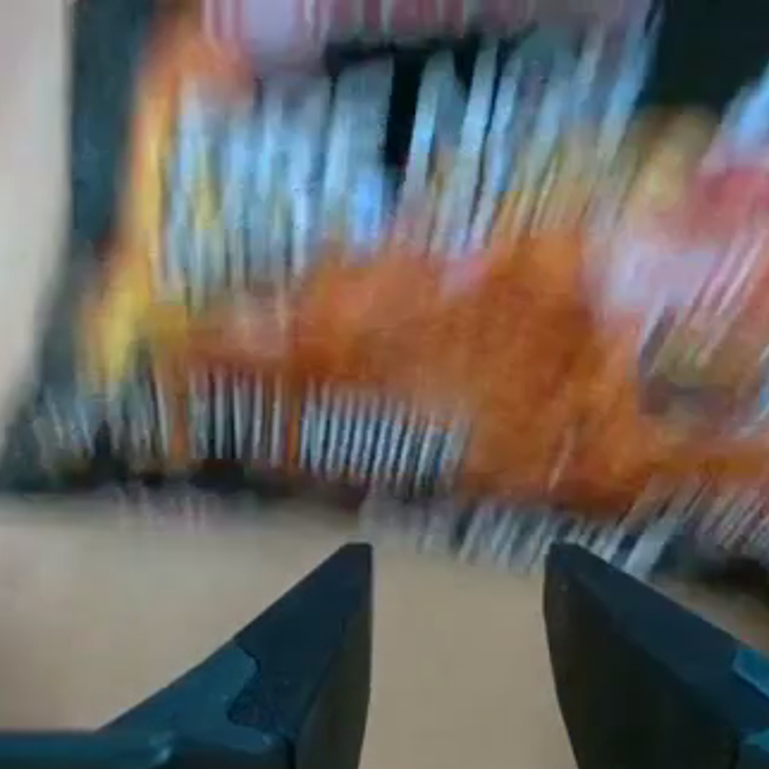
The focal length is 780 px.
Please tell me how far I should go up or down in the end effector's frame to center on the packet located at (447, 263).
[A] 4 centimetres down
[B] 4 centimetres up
B
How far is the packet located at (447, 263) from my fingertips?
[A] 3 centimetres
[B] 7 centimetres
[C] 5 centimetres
C
